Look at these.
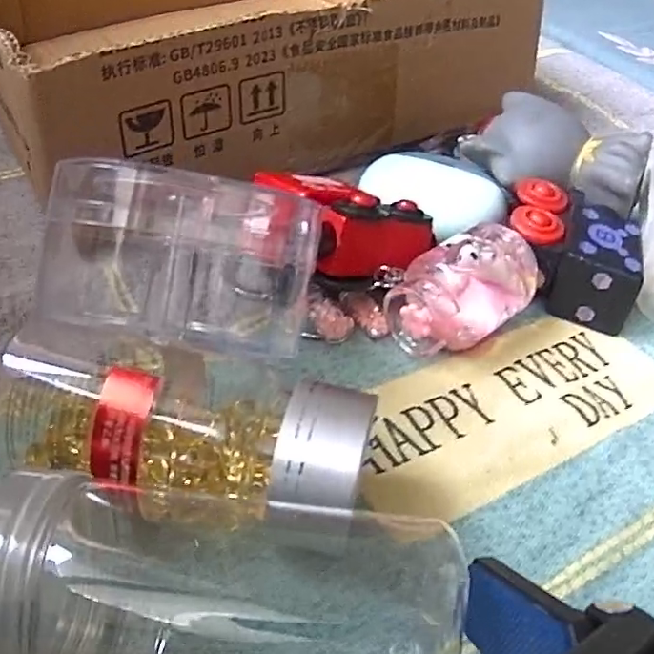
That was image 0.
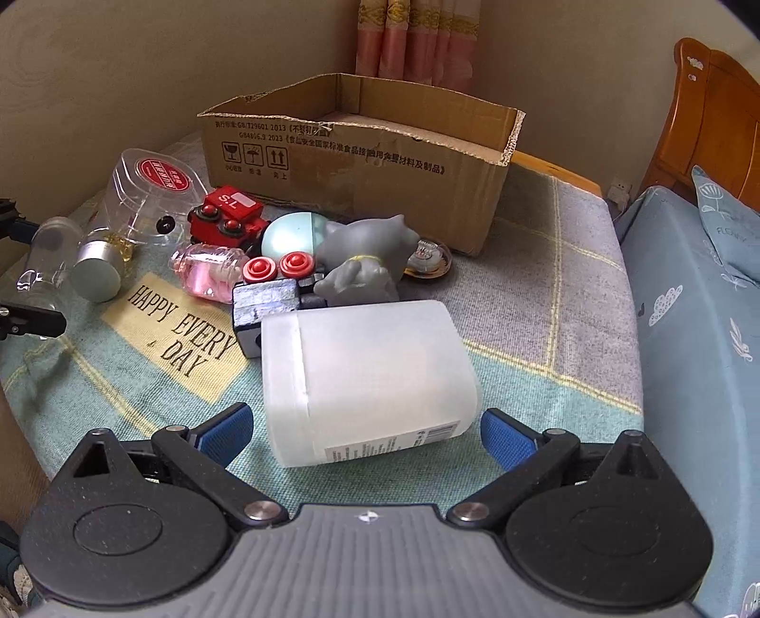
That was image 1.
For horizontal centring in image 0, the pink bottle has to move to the left.
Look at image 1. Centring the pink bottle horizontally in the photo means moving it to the right.
